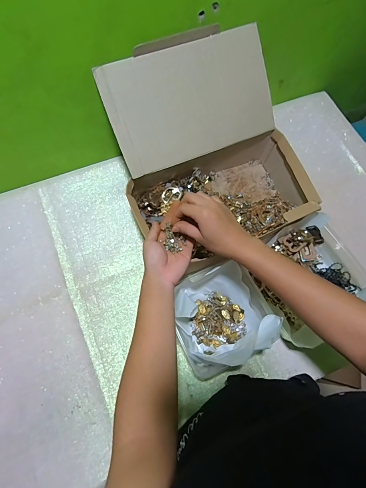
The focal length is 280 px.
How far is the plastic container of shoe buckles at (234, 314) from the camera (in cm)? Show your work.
Edges: (202, 270), (245, 363)
Physical span ≈ 18.4 cm
Span in the image = √((245 − 202)² + (363 − 270)²) = 102 px
Distance = focal length × physical span ÷ span in the image = 280 × 18.4 ÷ 102 = 50.5 cm
